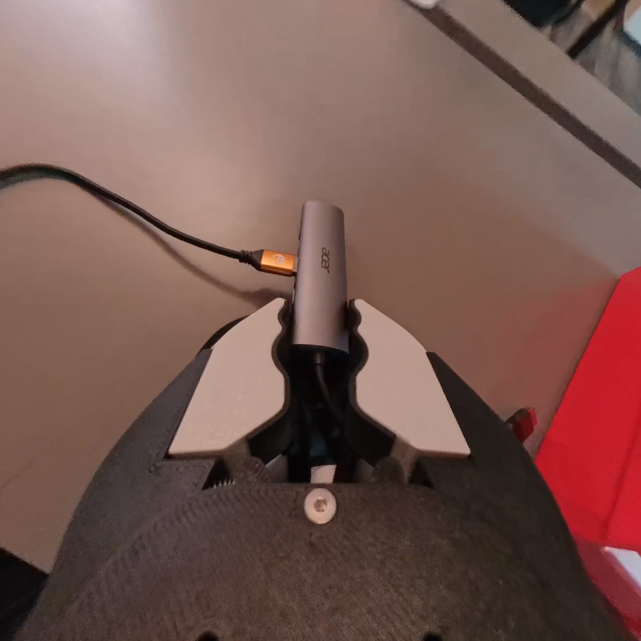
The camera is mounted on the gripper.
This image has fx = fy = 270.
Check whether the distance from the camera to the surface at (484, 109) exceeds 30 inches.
No

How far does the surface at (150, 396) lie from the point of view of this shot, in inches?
The camera is 5.3 inches from the surface at (150, 396).

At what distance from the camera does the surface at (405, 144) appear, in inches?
I'd estimate 9.7 inches.

